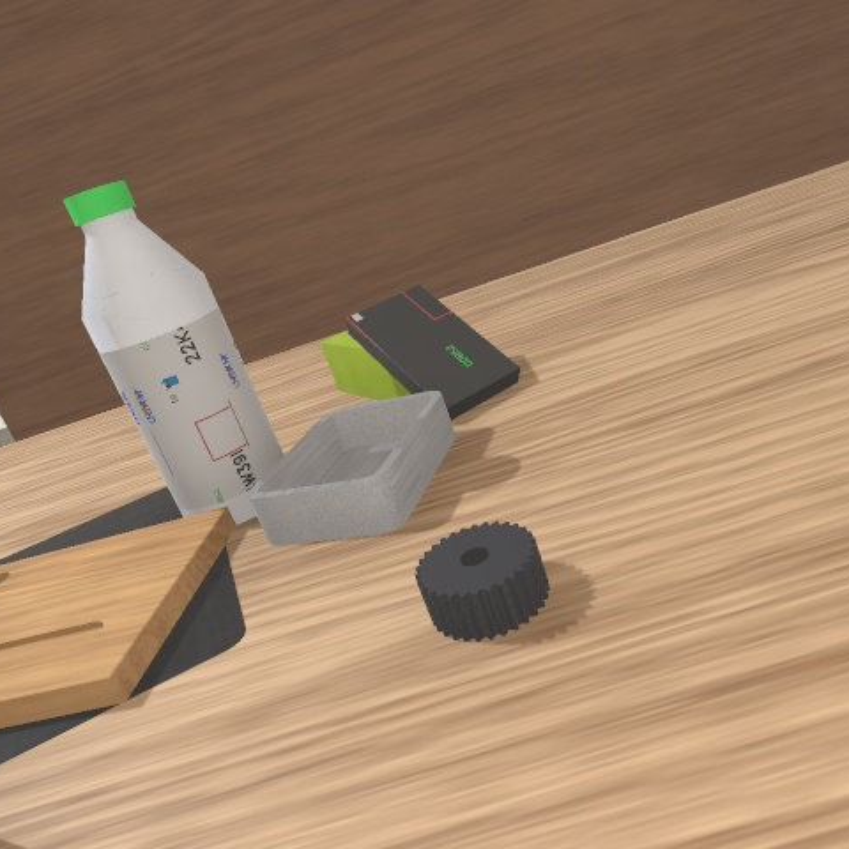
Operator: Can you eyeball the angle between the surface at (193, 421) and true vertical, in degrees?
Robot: 0
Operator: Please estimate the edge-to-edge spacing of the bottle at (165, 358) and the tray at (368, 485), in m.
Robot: 0.015
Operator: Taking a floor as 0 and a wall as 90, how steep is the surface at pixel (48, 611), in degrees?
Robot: 0
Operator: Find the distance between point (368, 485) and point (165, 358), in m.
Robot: 0.124
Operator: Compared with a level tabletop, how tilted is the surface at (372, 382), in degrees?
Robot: 90
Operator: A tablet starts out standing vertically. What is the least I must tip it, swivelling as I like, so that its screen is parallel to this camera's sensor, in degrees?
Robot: 20
